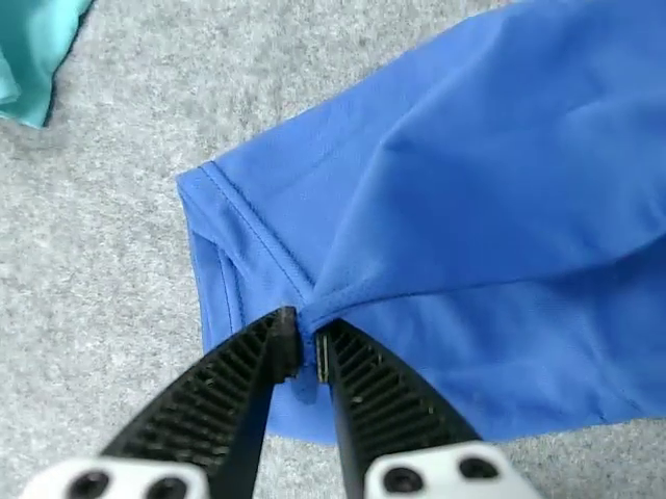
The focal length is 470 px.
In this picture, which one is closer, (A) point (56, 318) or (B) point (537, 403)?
(B) point (537, 403)

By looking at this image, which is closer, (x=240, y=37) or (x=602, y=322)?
(x=602, y=322)

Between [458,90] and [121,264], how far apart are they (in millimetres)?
176

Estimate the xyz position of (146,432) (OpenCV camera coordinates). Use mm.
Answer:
(-31, 33, 84)

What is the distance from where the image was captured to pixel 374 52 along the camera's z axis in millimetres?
217

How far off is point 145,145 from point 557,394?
212mm

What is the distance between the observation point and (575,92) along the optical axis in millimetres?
159

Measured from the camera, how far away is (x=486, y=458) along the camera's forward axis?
0.076m

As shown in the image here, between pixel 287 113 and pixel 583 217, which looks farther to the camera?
pixel 287 113

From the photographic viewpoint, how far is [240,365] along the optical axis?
10.6 centimetres

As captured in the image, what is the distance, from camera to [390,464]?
7.4 centimetres

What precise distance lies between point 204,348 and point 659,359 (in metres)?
0.189

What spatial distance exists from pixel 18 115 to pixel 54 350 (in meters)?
0.118

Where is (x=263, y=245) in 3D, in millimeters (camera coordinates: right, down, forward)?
(-23, 0, 192)

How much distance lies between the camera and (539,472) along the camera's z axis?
8.58 inches

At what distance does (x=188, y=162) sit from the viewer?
230 mm

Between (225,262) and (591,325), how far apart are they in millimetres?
148

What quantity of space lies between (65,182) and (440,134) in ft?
0.606

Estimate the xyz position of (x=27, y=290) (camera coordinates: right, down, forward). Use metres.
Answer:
(-0.150, 0.023, 0.244)

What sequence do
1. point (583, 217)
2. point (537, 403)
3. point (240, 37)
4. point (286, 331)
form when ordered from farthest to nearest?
point (240, 37) > point (537, 403) > point (583, 217) > point (286, 331)

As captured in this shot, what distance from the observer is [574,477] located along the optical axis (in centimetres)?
21.6

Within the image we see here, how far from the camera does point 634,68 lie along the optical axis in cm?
15.7

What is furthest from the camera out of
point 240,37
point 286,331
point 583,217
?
point 240,37
